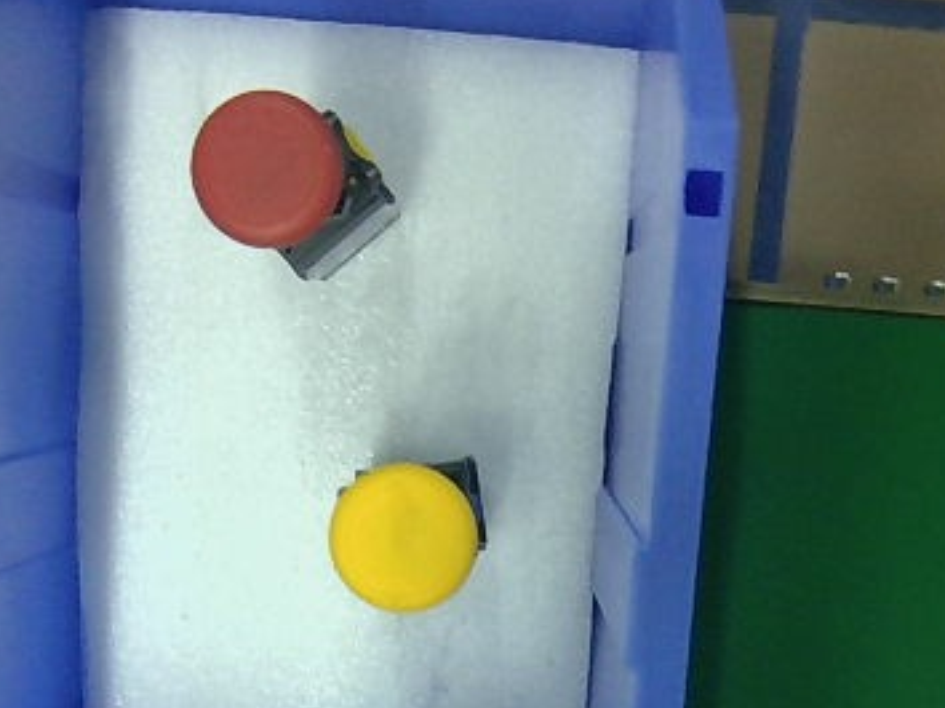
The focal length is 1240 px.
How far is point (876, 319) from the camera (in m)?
0.347
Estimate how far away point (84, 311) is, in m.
0.392
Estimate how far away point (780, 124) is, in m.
0.409
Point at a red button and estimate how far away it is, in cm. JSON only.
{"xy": [265, 166], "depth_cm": 30.7}
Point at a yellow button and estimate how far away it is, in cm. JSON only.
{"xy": [409, 541], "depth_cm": 31.8}
